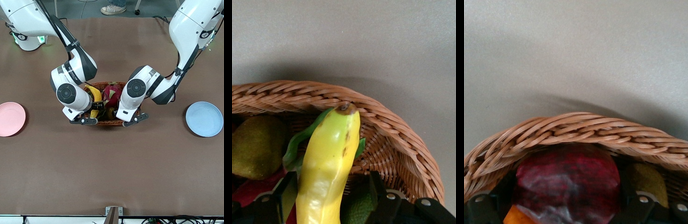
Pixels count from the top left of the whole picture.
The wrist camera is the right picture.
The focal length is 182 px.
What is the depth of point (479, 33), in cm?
16.0
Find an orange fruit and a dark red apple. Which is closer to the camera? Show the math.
Orange fruit: pixel (518, 217), depth ≈ 15.9 cm
Dark red apple: pixel (568, 182), depth ≈ 11.8 cm
Depths: 11.8 < 15.9
Closer to the camera: dark red apple
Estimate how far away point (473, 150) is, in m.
0.121
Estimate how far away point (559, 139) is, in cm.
11.9
